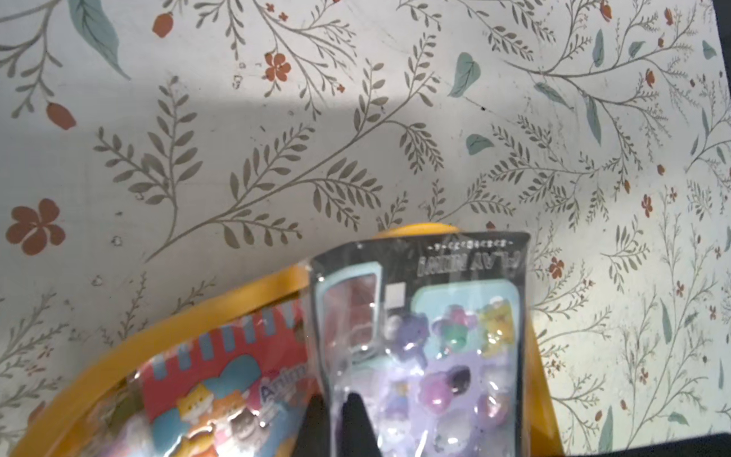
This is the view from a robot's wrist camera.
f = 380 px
What's the z-distance of the red-and-blue sheet at <215, 389> from the camera (m)?
Answer:
That's 0.107 meters.
For this image, determine the depth of pixel <68, 76>. Use m.
Answer:
It's 0.121 meters away.
Tell me the distance between the camera and pixel <49, 165>. Use m.
Answer:
0.119 meters or so.
How much distance lies between pixel <68, 76> and the red-and-blue sheet at <215, 389>, point to point (m)?
Answer:
I'd say 0.112 meters.
How far does the camera sit from pixel <298, 150> (m)?
Answer:
Around 0.167 meters.
From the camera, how far is pixel <333, 375> (m)?
Answer:
About 0.098 meters.
Say the depth of pixel <727, 295>. Use m.
Answer:
Maybe 0.398 meters.
